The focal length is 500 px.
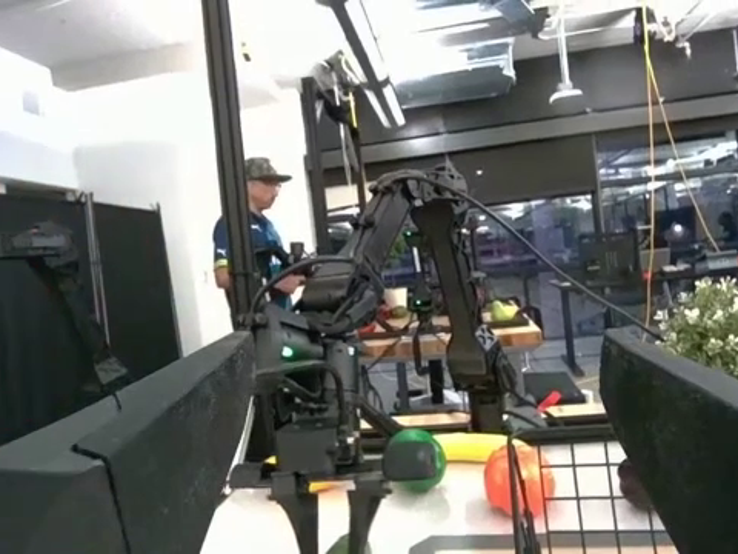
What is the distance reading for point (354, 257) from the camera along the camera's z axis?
527mm

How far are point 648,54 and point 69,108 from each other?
4952 millimetres

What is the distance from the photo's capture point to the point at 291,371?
42.1 centimetres

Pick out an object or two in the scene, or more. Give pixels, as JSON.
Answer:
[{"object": "person", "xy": [257, 226]}]

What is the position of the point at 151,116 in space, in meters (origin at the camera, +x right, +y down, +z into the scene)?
(-1.774, -1.314, 4.124)

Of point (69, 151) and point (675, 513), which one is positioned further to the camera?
point (69, 151)

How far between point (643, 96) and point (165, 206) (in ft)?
14.026

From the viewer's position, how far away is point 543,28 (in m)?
3.672

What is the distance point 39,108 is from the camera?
12.871 feet

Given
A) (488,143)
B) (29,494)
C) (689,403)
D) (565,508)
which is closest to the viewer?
(29,494)

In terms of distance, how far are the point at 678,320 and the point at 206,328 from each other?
3.898m

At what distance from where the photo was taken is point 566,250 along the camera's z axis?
4481 millimetres

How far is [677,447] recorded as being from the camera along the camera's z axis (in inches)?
3.12

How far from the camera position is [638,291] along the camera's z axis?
4019 mm

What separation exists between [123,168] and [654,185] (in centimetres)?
457.8

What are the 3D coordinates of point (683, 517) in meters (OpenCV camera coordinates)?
(0.051, 0.039, 0.079)

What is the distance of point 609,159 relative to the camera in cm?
443.8
